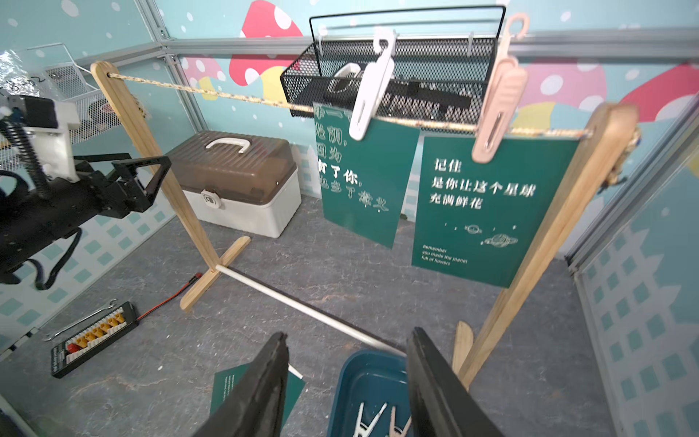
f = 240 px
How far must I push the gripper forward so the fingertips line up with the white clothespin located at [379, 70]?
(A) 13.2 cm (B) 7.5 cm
(A)
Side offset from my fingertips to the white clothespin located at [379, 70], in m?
Right: 0.019 m.
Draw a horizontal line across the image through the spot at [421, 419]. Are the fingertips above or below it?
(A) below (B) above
(B)
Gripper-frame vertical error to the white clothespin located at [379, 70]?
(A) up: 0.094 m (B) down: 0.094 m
(A)
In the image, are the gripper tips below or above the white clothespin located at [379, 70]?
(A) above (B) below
(B)
